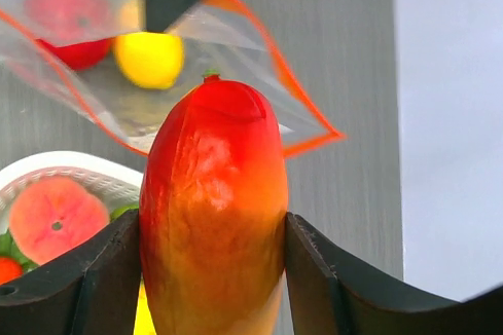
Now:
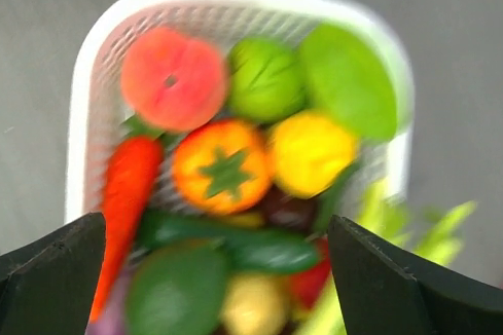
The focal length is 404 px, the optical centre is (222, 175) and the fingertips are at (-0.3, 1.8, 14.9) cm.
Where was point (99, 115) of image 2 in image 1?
out of view
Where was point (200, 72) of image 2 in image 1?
[88, 225]
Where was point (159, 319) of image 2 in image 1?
out of view
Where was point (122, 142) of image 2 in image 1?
out of view
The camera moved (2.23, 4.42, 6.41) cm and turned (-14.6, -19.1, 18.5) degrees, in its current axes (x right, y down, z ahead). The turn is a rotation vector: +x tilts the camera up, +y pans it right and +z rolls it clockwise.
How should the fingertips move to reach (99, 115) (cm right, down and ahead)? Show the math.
Match in image 1: out of view, so can't triangulate
Estimated depth: about 29.0 cm
Right of the camera = (x - centre x) * depth / focal length = (99 - 222) * 29.0 / 404 = -8.8 cm
Down from the camera = (y - centre y) * depth / focal length = (115 - 175) * 29.0 / 404 = -4.3 cm
From the fingertips = (right, down, depth) - fingertips = (-8.8, -4.3, 29.0) - (-0.3, 1.8, 14.9) = (-8.5, -6.1, 14.1) cm
Between the fingers? no
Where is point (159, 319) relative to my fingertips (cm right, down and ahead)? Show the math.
Match in image 1: out of view, so can't triangulate
Estimated depth: about 25.1 cm
Right of the camera = (x - centre x) * depth / focal length = (159 - 222) * 25.1 / 404 = -3.9 cm
Down from the camera = (y - centre y) * depth / focal length = (319 - 175) * 25.1 / 404 = 8.9 cm
From the fingertips = (right, down, depth) - fingertips = (-3.9, 8.9, 25.1) - (-0.3, 1.8, 14.9) = (-3.6, 7.1, 10.2) cm
Between the fingers? no
